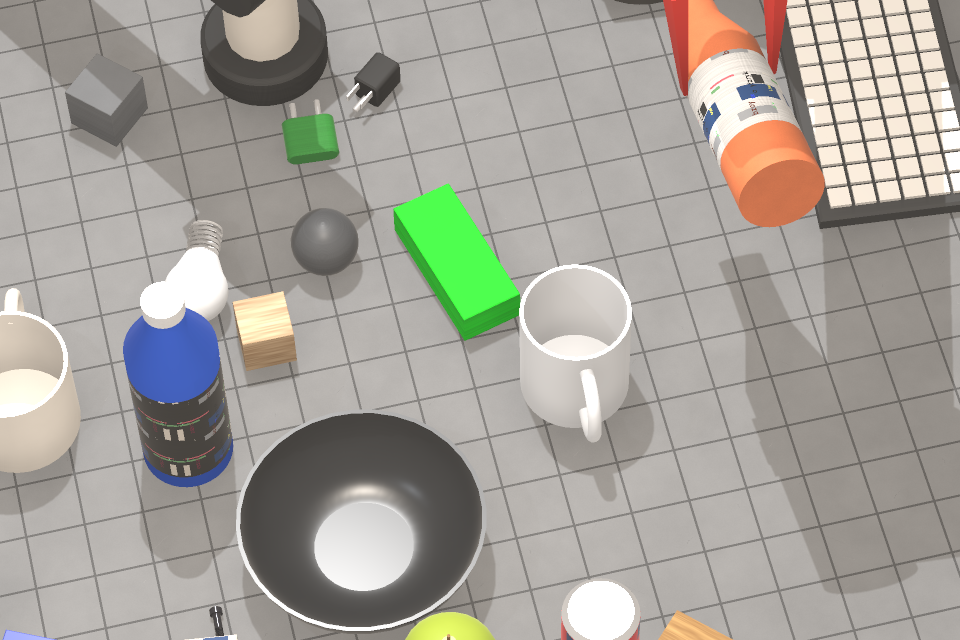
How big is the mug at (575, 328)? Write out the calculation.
True size ≈ 12.2 cm
Edge pixels: (575, 265), (575, 427)
Size in pixels = 427 - 265 = 162 px
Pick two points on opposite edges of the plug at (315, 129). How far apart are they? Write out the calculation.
True size ≈ 4.0 cm
Edge pixels: (283, 135), (334, 127)
Size in pixels = √((334 - 283)² + (135 - 127)²) = 52 px
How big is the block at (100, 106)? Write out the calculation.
True size ≈ 6.0 cm
Edge pixels: (83, 128), (130, 70)
Size in pixels = √((130 - 83)² + (128 - 70)²) = 75 px
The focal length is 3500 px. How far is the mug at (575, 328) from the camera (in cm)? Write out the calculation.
Distance from the camera = focal length × true size / size in pixels = 3500 × 12.2 / 162 = 263.6 cm
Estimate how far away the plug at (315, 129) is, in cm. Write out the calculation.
Distance from the camera = focal length × true size / size in pixels = 3500 × 4.0 / 52 = 269.2 cm
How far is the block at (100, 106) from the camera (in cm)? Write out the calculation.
Distance from the camera = focal length × true size / size in pixels = 3500 × 6.0 / 75 = 280.0 cm
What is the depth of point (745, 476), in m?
2.55
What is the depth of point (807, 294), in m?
2.63
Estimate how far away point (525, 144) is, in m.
2.70
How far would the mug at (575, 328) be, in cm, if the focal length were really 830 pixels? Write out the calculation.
Distance from the camera = focal length × true size / size in pixels = 830 × 12.2 / 162 = 62.5 cm
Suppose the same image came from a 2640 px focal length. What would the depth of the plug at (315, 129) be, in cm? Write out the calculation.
Distance from the camera = focal length × true size / size in pixels = 2640 × 4.0 / 52 = 203.1 cm
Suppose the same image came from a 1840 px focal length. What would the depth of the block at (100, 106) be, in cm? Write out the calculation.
Distance from the camera = focal length × true size / size in pixels = 1840 × 6.0 / 75 = 147.2 cm
